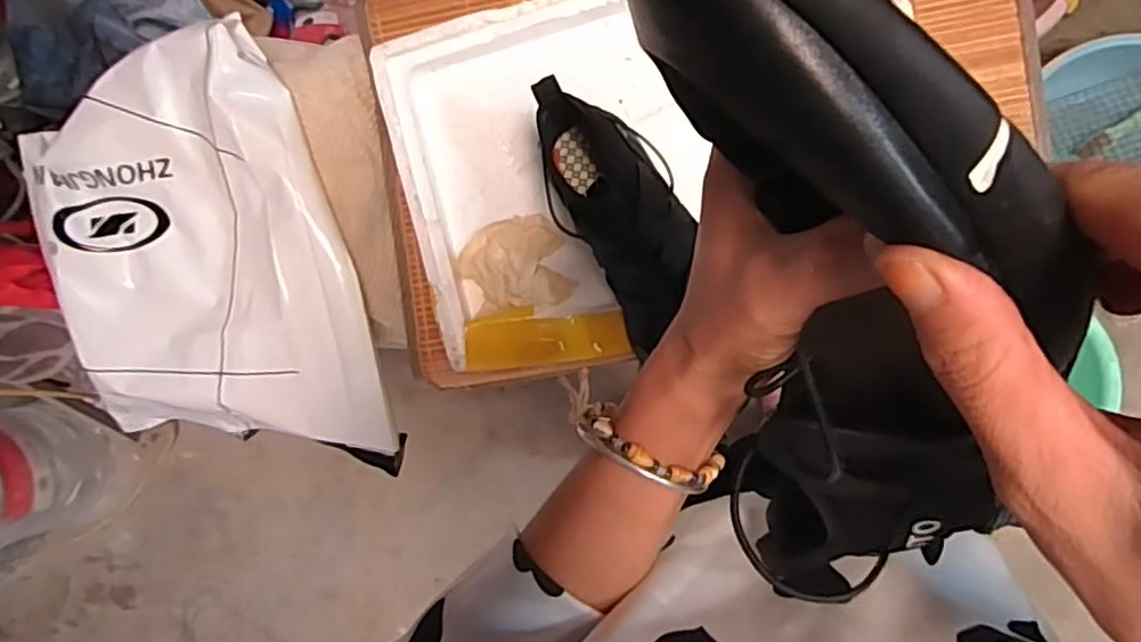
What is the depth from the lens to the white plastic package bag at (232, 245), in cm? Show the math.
Opposite edges: (226, 19), (393, 474)
True size parallel to the image plane ≈ 45.7 cm
Size in the image = √((393 − 226)² + (474 − 19)²) = 485 px
Focal length ≈ 690 px
Depth = focal length × true size / size in the image = 690 × 45.7 / 485 = 65.0 cm
